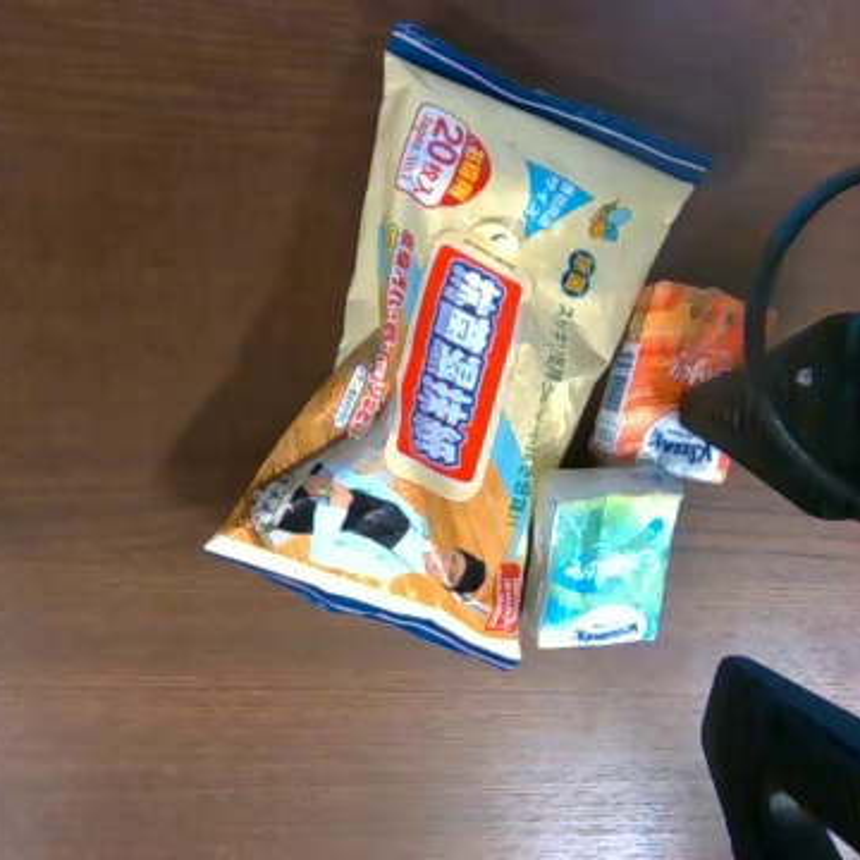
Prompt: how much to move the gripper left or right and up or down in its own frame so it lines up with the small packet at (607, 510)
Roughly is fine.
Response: Right by 11 cm, down by 9 cm.

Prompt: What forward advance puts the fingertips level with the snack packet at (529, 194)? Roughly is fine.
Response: ~24 cm.

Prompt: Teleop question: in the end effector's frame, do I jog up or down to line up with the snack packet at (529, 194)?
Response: Up.

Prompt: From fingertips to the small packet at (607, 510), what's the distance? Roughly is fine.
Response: ~23 cm.

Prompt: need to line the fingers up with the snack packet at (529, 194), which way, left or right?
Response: Right.

